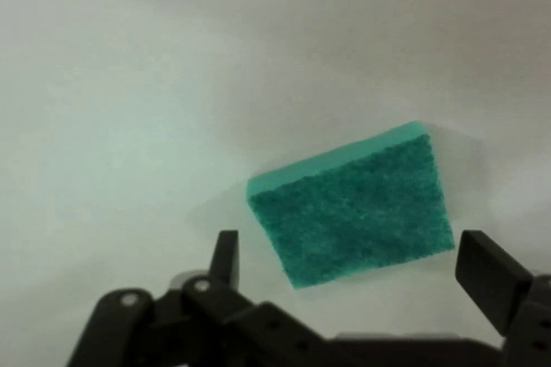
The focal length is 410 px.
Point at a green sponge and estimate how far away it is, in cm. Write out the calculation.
Pixel: (356, 209)
Endpoints: (267, 235), (441, 183)
Apparent size = √((441 − 267)² + (235 − 183)²) = 182 px
True size ≈ 8.2 cm
Distance = focal length × true size ÷ apparent size = 410 × 8.2 ÷ 182 = 18.5 cm
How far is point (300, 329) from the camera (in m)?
0.09
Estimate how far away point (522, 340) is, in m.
0.09
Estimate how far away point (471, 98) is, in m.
0.17
